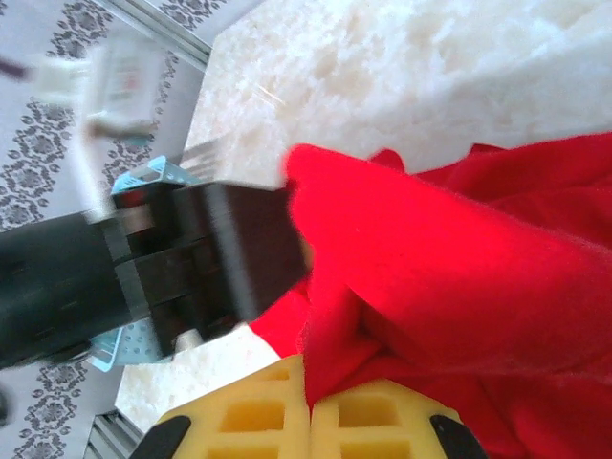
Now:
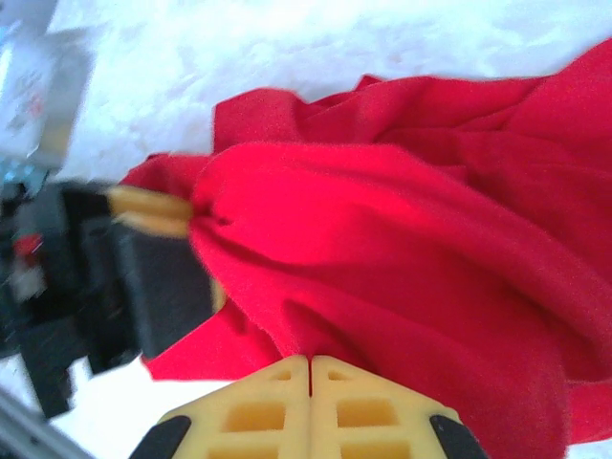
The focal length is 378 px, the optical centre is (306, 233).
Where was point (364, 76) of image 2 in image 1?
[474, 145]
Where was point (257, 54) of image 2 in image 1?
[362, 138]
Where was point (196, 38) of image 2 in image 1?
[305, 133]
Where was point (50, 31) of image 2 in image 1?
[187, 147]
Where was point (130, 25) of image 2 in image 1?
[248, 131]
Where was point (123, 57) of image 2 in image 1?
[245, 159]
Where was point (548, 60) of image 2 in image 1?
out of view
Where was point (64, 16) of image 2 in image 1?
[197, 133]
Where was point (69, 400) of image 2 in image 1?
moved
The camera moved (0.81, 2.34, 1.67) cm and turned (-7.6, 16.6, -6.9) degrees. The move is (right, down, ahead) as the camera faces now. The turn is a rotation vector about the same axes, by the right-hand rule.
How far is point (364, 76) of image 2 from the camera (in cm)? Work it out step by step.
Match in image 1: (474, 145)
Lens distortion: small
Without the rotation = (474, 145) rotated by (7.6, -16.6, 6.9) degrees = (370, 114)
Disparity in y = 114 - 76 = 38 px
Pixels from centre = 114 - 233 = -119 px
Depth = (focal length * move down - pixels from centre * move ahead) / disparity = (378 * 2.34 - (-119) * 1.67) / 38 = (884.52 - (-198.73)) / 38 = 1083.25 / 38 = 28.5 cm
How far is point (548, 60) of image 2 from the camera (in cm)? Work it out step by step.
Match in image 1: out of view, so can't triangulate
Estimated depth ~ 23.7 cm
